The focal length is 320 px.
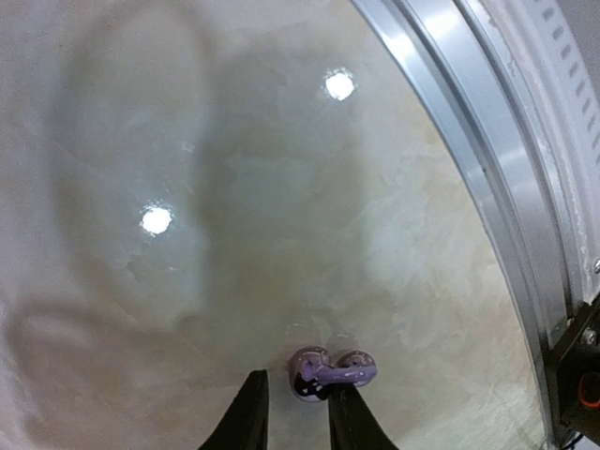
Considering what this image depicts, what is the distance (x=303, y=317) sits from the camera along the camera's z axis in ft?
0.319

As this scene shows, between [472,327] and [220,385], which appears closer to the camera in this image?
[220,385]

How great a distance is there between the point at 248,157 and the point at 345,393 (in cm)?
7.1

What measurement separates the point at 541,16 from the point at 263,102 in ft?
0.486

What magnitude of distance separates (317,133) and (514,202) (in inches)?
3.56

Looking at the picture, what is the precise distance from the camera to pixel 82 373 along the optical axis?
0.082 m

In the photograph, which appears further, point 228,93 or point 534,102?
point 534,102

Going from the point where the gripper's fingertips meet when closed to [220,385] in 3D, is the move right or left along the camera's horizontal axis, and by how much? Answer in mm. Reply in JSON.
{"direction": "left", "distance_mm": 26}

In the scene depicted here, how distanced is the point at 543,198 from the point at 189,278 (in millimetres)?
151

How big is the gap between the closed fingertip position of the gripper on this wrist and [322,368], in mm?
9

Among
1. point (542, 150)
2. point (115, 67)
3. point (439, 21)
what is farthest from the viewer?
point (542, 150)

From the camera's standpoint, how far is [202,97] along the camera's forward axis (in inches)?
3.12

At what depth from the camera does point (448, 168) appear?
102mm

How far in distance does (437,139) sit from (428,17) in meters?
0.045

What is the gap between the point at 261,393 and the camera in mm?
85

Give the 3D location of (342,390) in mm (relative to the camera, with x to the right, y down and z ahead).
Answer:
(13, 49, 83)

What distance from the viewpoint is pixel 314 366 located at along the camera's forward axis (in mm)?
95

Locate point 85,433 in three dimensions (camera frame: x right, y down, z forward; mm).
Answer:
(-82, 82, 85)

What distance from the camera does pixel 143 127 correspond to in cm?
7.7

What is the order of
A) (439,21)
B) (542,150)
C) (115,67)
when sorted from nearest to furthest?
1. (115,67)
2. (439,21)
3. (542,150)

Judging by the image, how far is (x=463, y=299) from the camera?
114 millimetres

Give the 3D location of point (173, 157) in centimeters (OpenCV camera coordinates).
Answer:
(-3.3, -1.7, 8.0)

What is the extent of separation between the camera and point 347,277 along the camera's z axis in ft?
0.324

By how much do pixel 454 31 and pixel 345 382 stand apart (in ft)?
0.414

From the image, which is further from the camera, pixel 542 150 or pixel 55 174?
pixel 542 150

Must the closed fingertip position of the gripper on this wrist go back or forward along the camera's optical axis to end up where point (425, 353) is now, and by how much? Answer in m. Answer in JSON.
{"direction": "forward", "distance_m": 0.021}

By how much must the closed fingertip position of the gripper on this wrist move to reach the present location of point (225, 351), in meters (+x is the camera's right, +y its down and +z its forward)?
(-0.023, -0.012, 0.000)
